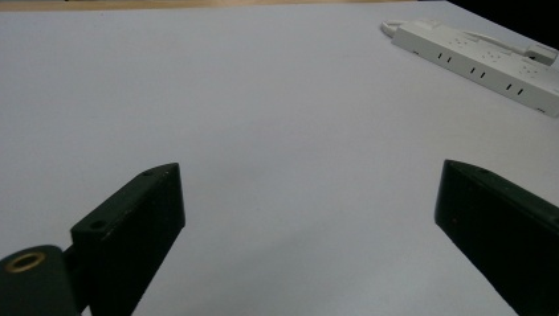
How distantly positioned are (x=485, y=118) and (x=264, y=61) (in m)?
0.240

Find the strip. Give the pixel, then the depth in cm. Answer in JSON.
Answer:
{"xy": [485, 61], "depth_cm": 34.8}

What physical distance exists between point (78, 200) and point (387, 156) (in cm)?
21.3

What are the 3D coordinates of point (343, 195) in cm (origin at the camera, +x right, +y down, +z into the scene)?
(4.3, 2.5, 19.4)

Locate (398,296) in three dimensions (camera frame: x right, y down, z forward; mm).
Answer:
(62, 73, 150)

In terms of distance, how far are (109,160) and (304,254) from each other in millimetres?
137

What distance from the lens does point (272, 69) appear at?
0.301 m

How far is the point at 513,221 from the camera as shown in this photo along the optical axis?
6.9cm

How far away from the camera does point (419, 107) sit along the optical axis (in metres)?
0.291

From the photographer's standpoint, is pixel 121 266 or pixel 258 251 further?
pixel 258 251

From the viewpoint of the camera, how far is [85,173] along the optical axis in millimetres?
174

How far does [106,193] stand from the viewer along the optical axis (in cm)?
16.7

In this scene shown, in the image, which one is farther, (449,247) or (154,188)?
(449,247)

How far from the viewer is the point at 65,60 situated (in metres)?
0.257

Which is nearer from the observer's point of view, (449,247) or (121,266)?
(121,266)

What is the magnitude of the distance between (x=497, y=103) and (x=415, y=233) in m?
0.243

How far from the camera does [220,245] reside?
0.156 metres

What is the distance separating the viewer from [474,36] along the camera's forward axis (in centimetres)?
43.0
